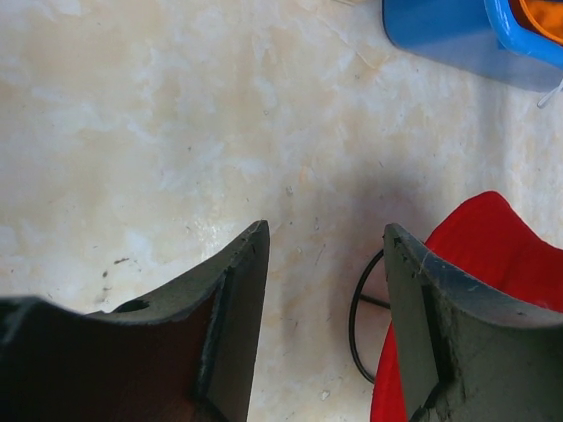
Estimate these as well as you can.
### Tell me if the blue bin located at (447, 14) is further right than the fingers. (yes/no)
yes

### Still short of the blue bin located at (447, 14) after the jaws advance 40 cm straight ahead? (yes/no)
no

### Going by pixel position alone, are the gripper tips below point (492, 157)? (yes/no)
yes

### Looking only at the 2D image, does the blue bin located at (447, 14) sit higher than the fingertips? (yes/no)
yes

